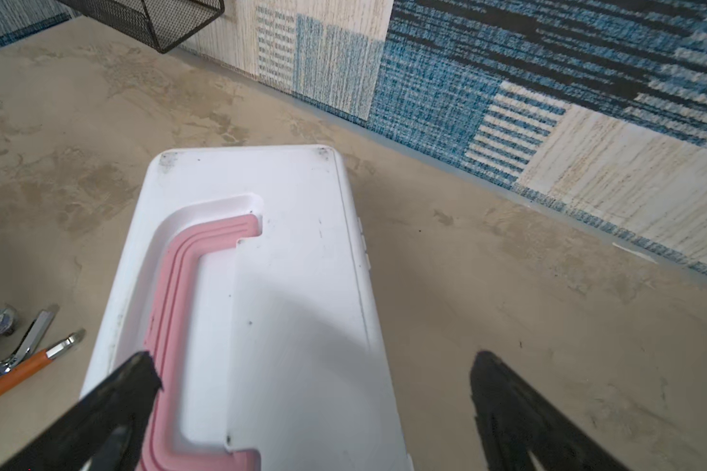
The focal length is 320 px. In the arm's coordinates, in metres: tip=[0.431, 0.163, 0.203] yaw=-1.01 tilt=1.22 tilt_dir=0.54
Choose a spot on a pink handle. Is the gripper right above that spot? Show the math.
Pink handle: pixel (163, 464)
Spot straight below the gripper: (302, 419)
Gap right in the picture ~ -0.056 m
Gap up in the picture ~ -0.013 m
Picture right, in the arm's axes = (cos(yaw), sin(yaw)) = (cos(-1.01), sin(-1.01)) = (0.532, -0.847)
Picture up, in the arm's axes = (-sin(yaw), cos(yaw)) = (0.847, 0.532)
Move = gap right * picture right + gap up * picture up = -0.056 * (0.532, -0.847) + (-0.013) * (0.847, 0.532) = (-0.041, 0.041) m
Goal = tip + move = (0.431, 0.163) + (-0.041, 0.041) = (0.390, 0.204) m
Length of the move = sqrt((-0.041)**2 + 0.041**2) = 0.058 m
Lined up (within 0.02 m)? 0.058 >= 0.02, so no
